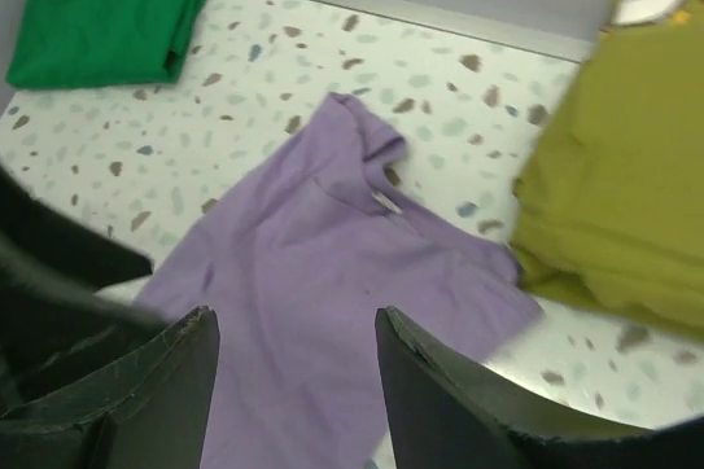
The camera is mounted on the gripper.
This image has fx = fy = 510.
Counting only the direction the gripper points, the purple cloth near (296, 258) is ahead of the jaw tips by 20.4 cm.
